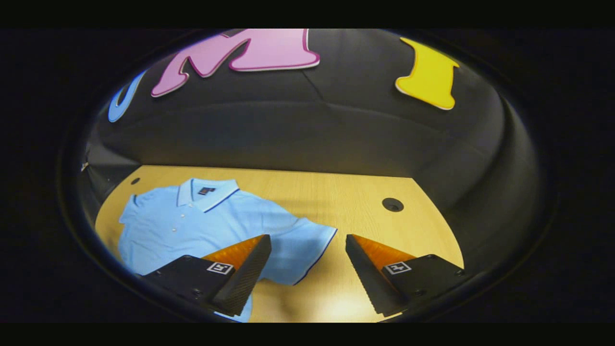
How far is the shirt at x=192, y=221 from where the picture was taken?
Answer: 22.2 centimetres
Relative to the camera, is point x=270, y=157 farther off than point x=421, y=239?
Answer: yes
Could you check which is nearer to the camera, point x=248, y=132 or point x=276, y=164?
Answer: point x=248, y=132
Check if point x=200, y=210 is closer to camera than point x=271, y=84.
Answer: no
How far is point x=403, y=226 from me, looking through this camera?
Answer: 24.9 centimetres
